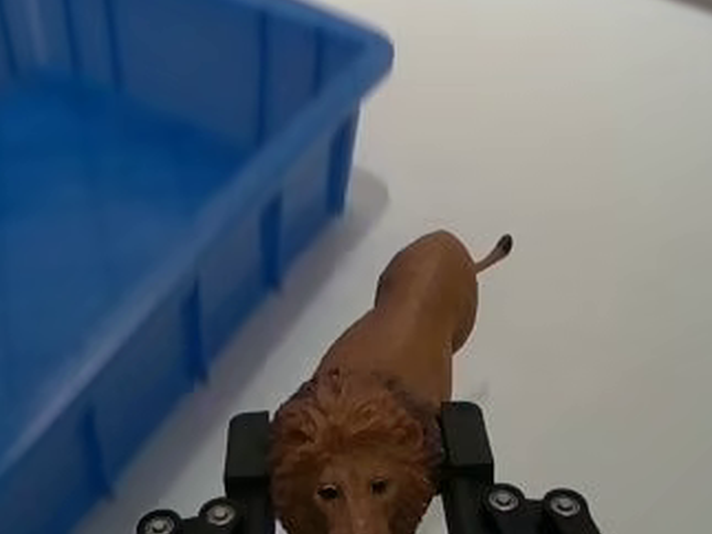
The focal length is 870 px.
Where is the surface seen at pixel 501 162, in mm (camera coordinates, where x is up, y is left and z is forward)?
(45, -62, 370)

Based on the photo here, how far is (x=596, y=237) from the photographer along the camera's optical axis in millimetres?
344

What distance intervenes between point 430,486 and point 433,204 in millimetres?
198

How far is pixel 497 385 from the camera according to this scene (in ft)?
0.95

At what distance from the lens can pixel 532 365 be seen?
29.7 centimetres

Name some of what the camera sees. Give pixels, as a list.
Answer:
- brown lion (382, 402)

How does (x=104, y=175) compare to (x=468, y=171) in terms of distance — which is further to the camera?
(x=468, y=171)

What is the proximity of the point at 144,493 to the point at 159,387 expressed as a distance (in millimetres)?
30

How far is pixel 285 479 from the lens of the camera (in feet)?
0.51

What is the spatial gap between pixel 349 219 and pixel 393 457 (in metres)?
0.18

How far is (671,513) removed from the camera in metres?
0.27

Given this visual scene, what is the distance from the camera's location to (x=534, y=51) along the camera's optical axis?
433 mm

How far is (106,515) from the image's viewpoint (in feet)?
0.79

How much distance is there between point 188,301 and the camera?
24.0 centimetres

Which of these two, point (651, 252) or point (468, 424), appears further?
point (651, 252)

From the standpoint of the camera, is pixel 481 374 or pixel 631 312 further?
pixel 631 312

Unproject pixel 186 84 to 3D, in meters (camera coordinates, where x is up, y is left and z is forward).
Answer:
(0.073, 0.068, 0.345)

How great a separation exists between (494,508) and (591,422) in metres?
0.15
